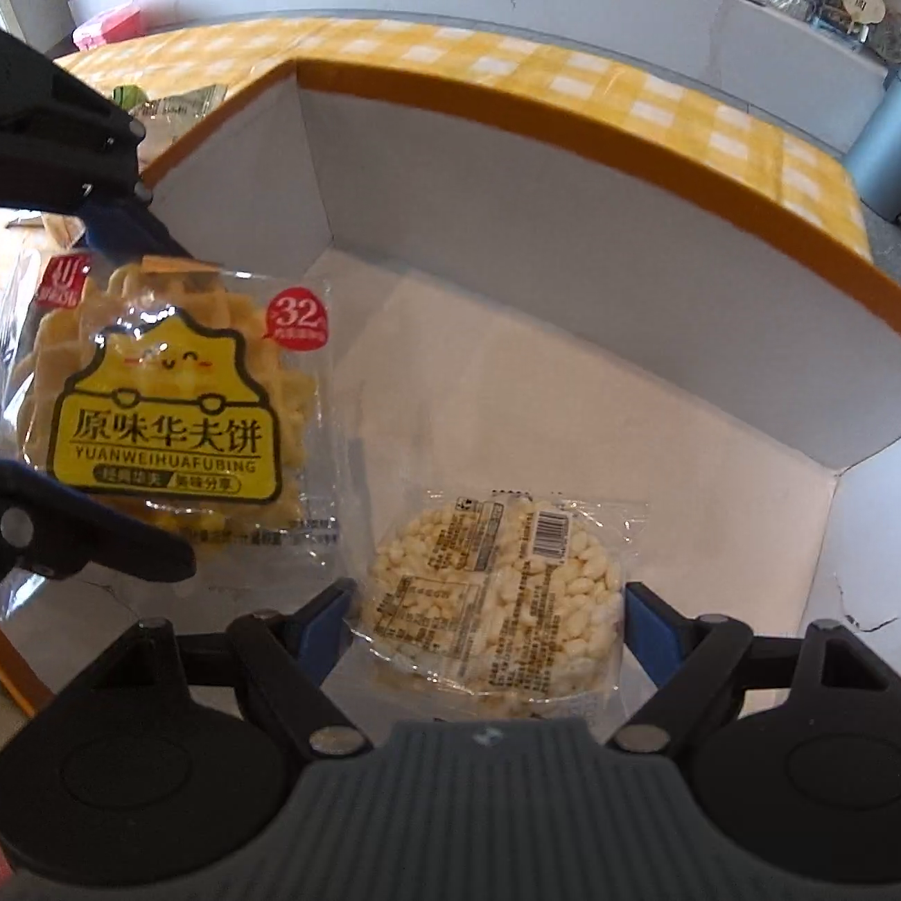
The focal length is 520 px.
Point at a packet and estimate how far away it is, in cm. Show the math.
Pixel: (489, 599)
Opposite edges: (361, 589), (623, 617)
Span in pixels = sqrt((623 - 361)**2 + (617 - 589)**2) = 263 px
Physical span ~ 6.7 cm
Depth = focal length * physical span / span in pixels = 520 * 6.7 / 263 = 13.2 cm
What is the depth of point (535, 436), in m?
0.217
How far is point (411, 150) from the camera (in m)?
0.168
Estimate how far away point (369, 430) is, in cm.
21.3
